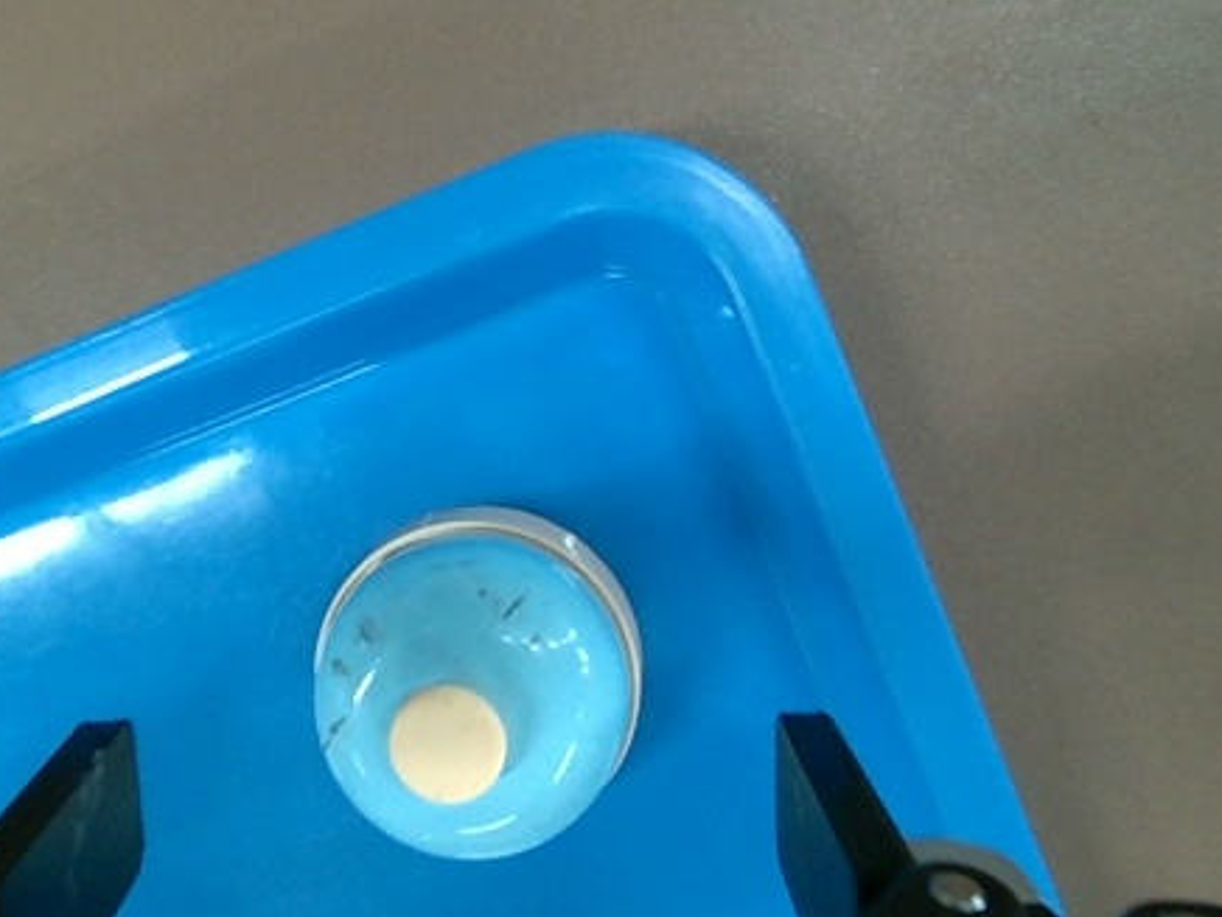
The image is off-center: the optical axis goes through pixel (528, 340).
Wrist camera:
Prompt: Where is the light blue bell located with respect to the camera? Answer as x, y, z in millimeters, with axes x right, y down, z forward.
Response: -9, 58, 184

